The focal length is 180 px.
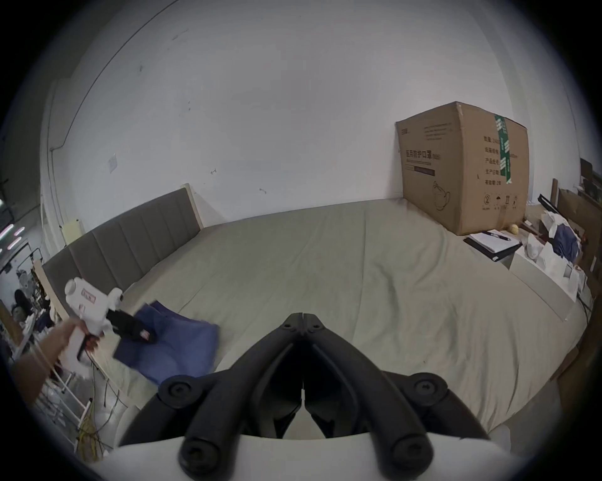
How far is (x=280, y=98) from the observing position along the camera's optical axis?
0.863 meters

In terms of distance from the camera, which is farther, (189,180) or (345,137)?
(189,180)

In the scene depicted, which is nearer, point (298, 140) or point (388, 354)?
point (388, 354)

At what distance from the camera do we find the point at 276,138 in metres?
0.987

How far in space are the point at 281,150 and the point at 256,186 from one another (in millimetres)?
289

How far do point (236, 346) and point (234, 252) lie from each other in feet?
1.553

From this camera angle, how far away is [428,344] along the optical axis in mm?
229

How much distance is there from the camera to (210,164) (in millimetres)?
1088

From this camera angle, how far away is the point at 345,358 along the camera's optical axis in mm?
62

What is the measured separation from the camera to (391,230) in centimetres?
64.0

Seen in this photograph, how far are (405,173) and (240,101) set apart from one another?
114.4 cm

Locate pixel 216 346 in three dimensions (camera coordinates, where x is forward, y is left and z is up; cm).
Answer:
(31.3, 18.0, -22.7)

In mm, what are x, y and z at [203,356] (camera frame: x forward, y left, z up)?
(283, 200, -239)

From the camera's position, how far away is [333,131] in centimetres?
93.6

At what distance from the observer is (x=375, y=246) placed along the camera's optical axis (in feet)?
1.846

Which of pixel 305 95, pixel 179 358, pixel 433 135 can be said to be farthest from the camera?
pixel 305 95

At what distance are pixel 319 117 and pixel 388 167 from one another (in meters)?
0.534

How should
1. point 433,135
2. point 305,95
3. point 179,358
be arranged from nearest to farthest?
point 179,358
point 433,135
point 305,95

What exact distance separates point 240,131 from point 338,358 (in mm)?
1257

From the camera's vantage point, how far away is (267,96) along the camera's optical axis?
86.2 cm

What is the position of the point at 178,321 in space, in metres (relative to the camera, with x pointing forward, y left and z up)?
(0.362, 0.318, -0.210)

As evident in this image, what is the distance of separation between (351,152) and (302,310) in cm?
97.2

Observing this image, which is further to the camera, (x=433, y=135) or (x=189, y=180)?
(x=189, y=180)
